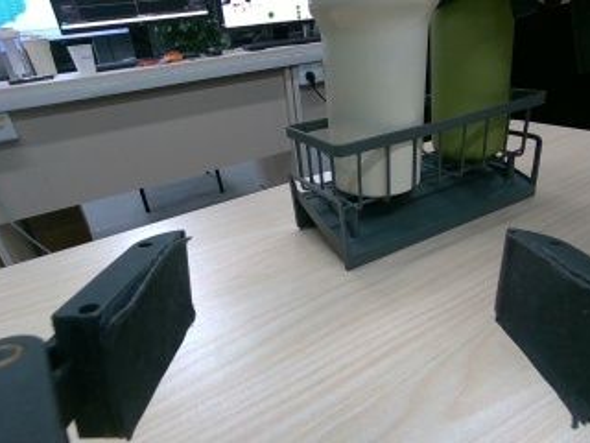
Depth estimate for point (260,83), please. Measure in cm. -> I'd say 161.5 centimetres.
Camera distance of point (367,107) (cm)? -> Somewhere near 29.7 centimetres.
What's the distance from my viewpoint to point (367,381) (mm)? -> Its depth is about 225 millimetres.
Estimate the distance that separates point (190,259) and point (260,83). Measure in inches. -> I'd say 54.0 inches.
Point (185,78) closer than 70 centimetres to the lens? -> Nope
